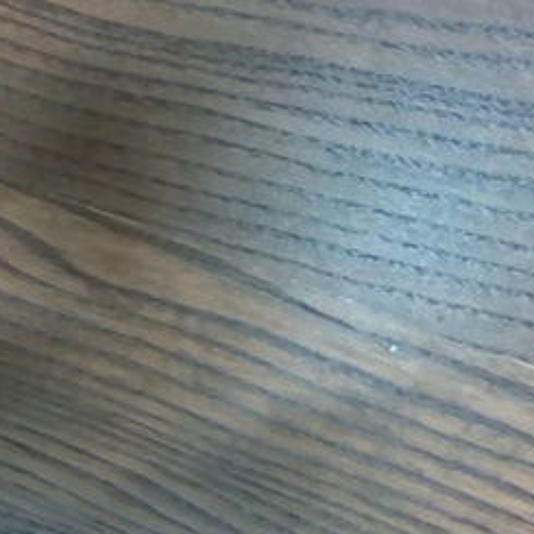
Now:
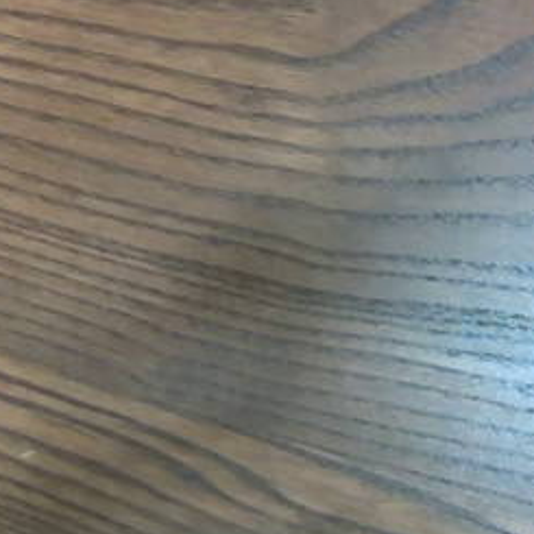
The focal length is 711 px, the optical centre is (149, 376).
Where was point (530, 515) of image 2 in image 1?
[329, 287]
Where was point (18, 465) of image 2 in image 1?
out of view
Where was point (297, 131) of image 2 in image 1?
out of view
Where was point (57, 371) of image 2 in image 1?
out of view
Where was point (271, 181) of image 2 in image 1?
out of view
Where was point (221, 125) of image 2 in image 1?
out of view
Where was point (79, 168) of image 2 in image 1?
out of view
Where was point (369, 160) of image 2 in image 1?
out of view
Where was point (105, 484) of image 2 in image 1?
out of view
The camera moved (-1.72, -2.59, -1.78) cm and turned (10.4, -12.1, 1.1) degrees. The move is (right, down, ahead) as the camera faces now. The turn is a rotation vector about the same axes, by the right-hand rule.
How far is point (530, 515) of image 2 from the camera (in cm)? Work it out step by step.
Match in image 1: (329, 287)
Lens distortion: small
With the camera's turn undone = (329, 287) rotated by (-10.4, 12.1, -1.1) degrees = (498, 410)
Disparity in y = 410 - 515 = -105 px
Pixels from centre = 410 - 376 = 34 px
Depth = (focal length * move down - pixels from centre * move ahead) / disparity = (711 * (-2.59) - 34 * (-1.78)) / (-105) = (-1841.49 - (-60.52)) / (-105) = -1780.97 / (-105) = 17.0 cm
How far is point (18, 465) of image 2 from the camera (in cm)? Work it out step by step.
Match in image 1: out of view, so can't triangulate
Depth ~ 20.2 cm
